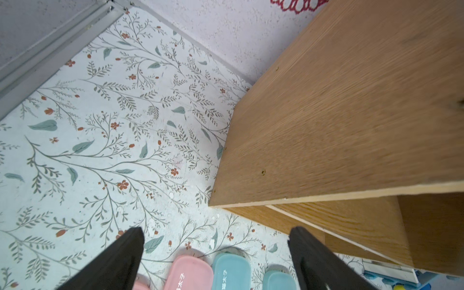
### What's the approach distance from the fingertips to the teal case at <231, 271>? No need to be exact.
Roughly 10 centimetres ahead of the tips.

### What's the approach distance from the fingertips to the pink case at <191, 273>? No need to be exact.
Roughly 8 centimetres ahead of the tips.

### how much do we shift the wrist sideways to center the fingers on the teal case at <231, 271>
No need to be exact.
Should be 2 centimetres to the right.

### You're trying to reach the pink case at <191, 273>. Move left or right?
Left, no doubt.

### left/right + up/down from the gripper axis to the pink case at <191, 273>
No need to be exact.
Go 5 centimetres to the left and 20 centimetres down.

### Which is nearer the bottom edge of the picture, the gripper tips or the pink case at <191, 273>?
The pink case at <191, 273> is closer to the bottom edge than the gripper tips.

